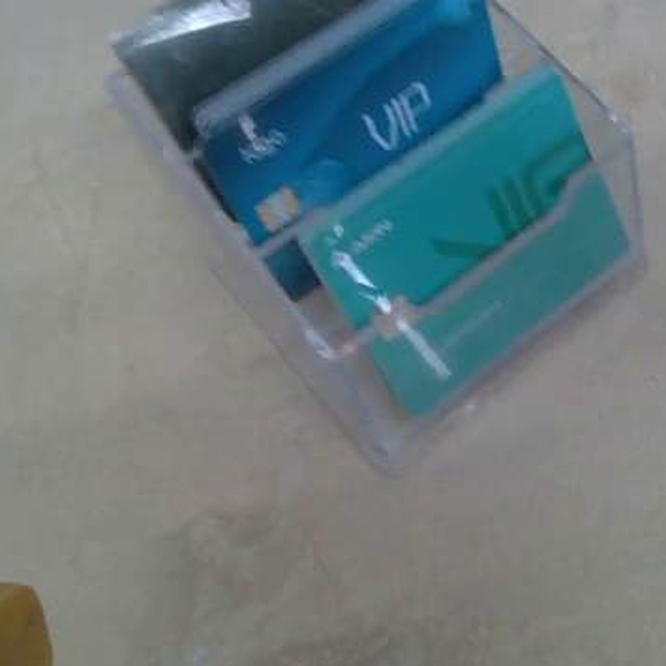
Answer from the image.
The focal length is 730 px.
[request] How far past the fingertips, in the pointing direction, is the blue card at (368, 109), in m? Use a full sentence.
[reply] The axial distance from the jaws to the blue card at (368, 109) is 0.136 m.
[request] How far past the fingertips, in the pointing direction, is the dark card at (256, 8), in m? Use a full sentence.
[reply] The axial distance from the jaws to the dark card at (256, 8) is 0.147 m.
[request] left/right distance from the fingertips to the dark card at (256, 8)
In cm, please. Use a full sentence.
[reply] The horizontal offset in the image from the tool tip to the dark card at (256, 8) is 4.0 cm left.
